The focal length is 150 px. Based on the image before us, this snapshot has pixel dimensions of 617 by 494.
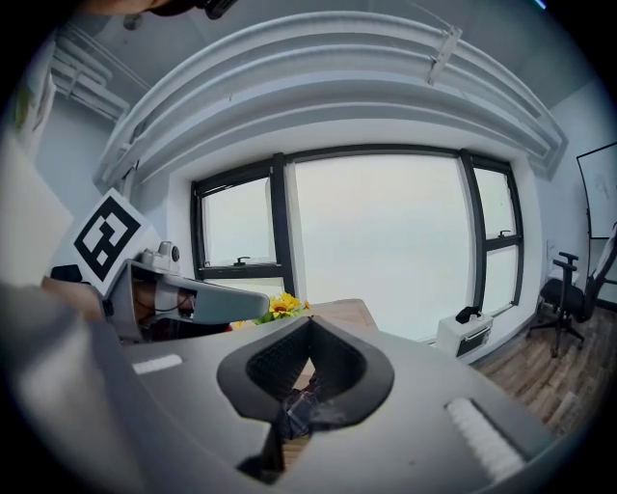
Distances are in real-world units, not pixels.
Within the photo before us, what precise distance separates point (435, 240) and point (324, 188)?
0.971 meters

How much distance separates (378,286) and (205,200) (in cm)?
171.3

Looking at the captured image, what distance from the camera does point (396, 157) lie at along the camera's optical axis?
97.3 cm

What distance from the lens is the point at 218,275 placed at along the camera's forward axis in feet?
3.745

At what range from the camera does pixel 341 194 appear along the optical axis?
105.0 centimetres

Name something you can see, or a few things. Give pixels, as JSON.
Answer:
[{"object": "plaid umbrella", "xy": [301, 412]}]

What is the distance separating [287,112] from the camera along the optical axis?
2.488 feet

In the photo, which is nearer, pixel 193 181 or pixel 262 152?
pixel 262 152

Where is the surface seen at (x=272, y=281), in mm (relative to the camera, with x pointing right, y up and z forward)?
(-289, -281, 1071)

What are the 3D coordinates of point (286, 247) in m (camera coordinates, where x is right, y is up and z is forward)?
(-0.167, -0.022, 1.025)

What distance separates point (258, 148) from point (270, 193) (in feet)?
1.146

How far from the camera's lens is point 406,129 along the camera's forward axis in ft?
2.410

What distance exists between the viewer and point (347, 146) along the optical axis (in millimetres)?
976

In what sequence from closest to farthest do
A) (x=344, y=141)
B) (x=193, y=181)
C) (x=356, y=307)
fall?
(x=356, y=307)
(x=344, y=141)
(x=193, y=181)

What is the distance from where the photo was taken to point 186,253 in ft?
3.591

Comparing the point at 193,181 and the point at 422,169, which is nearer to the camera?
the point at 422,169

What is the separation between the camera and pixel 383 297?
3.327ft

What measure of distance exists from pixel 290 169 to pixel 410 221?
1012 mm
